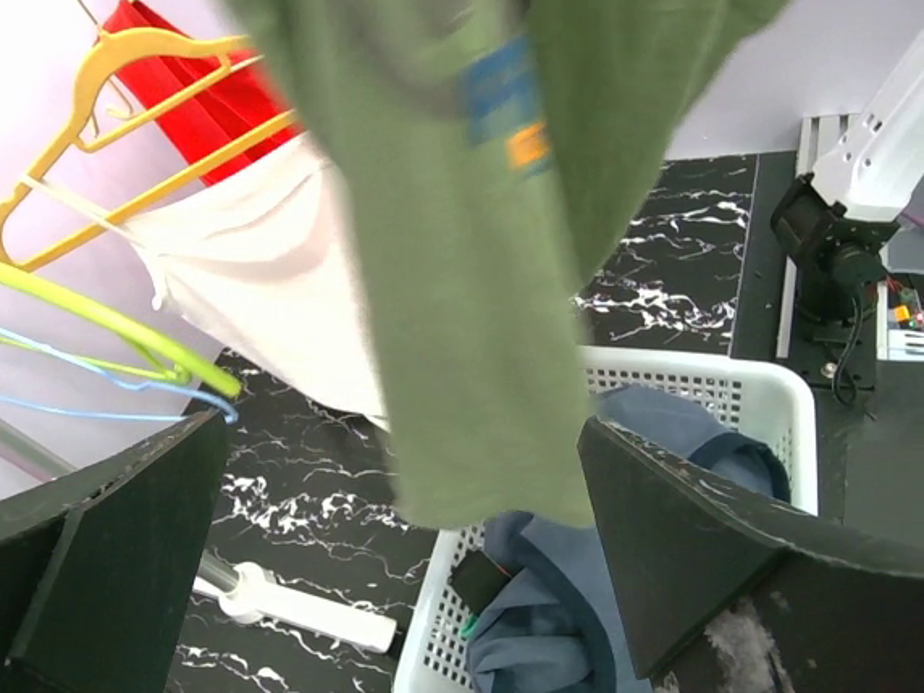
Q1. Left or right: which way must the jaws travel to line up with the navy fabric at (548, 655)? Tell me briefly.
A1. To reach the navy fabric at (548, 655), the hand has to go right.

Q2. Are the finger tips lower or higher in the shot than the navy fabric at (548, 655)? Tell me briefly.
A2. The finger tips are higher in the shot.

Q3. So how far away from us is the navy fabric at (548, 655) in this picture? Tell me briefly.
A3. The distance from the camera to the navy fabric at (548, 655) is 43.4 centimetres.

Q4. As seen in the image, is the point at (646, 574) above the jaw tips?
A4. No.

